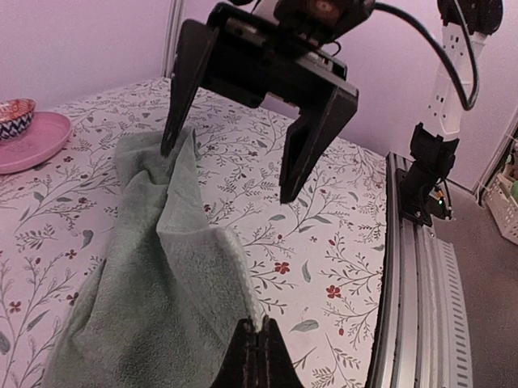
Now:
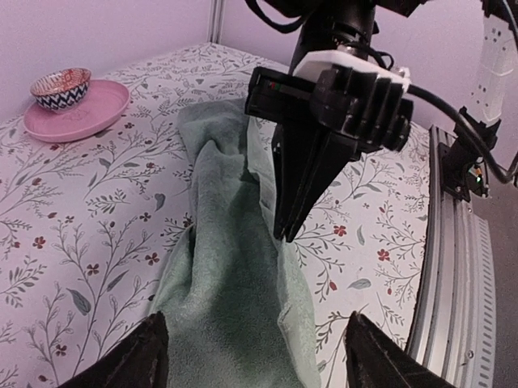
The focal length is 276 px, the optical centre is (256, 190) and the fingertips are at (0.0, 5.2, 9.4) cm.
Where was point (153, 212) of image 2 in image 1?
[79, 249]
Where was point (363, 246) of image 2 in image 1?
[308, 284]
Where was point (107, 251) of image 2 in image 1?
[30, 289]
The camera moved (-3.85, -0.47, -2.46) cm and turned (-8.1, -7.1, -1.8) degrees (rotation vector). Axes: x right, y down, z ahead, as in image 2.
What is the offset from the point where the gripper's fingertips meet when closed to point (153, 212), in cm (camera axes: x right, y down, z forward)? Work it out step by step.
In image 1: (79, 249)
Lens distortion: too large to triangulate
Depth ≈ 29.5 cm
Right of the camera ≈ -11.6 cm
Down from the camera ≈ 2.5 cm
Offset = (right, down, depth) - fingertips = (-11.6, 2.5, 29.5) - (0.0, 5.2, 9.4) = (-11.6, -2.7, 20.1) cm
Would closing now pinch that exact spot? no
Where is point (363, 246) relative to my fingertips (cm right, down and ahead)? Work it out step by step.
In image 1: (308, 284)
Lens distortion: too large to triangulate
Depth ≈ 30.8 cm
Right of the camera ≈ 12.7 cm
Down from the camera ≈ 6.8 cm
Offset = (right, down, depth) - fingertips = (12.7, 6.8, 30.8) - (0.0, 5.2, 9.4) = (12.7, 1.6, 21.4) cm
Would closing now pinch that exact spot? no
